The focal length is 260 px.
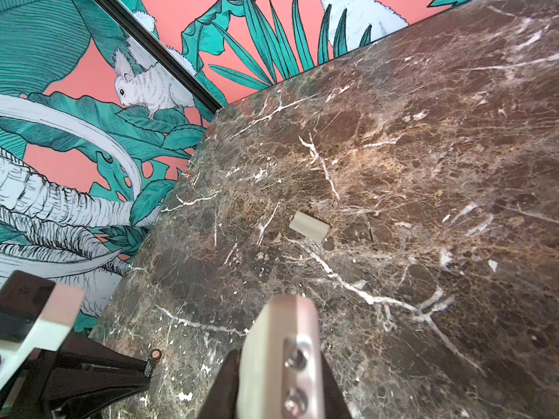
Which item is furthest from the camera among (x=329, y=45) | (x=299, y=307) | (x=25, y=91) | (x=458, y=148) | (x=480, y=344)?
(x=25, y=91)

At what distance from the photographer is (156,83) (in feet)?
2.55

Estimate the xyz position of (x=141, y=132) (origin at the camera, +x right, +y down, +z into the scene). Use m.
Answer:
(-0.405, -0.210, 0.755)

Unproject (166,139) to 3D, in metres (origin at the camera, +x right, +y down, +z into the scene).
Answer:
(-0.350, -0.202, 0.804)

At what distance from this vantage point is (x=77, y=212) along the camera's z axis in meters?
0.67

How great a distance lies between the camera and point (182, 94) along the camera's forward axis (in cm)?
82.9

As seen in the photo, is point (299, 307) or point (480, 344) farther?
point (480, 344)

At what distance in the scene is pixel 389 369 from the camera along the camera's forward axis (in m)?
0.21

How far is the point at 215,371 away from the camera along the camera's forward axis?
0.32 m

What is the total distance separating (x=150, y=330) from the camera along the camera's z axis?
469 mm

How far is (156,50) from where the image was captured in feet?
2.47

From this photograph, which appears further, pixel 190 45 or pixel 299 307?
pixel 190 45

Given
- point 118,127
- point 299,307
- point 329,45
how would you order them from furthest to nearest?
1. point 118,127
2. point 329,45
3. point 299,307

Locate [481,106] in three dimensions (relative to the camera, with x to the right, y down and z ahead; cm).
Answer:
(19.8, -9.5, 26.6)

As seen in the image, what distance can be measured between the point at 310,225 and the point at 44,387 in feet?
0.91

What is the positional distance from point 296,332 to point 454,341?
0.18 meters

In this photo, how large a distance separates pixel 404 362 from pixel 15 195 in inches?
32.19

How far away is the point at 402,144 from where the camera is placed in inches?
11.99

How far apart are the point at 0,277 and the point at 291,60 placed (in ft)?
2.66

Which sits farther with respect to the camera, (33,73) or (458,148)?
(33,73)

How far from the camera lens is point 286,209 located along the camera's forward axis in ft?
1.25

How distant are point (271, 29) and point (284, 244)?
453 mm

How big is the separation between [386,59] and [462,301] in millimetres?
339
